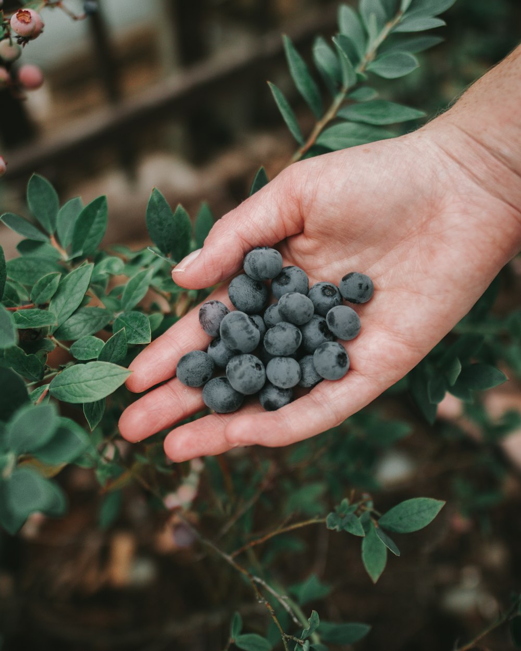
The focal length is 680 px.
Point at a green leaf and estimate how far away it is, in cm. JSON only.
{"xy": [302, 77], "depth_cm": 27.9}
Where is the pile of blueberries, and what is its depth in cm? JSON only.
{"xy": [274, 335], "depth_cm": 26.6}
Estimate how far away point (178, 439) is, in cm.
24.4
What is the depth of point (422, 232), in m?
0.284
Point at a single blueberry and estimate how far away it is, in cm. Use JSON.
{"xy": [221, 396], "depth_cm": 25.9}
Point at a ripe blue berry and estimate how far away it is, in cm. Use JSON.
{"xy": [239, 332], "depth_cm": 26.3}
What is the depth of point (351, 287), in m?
0.277
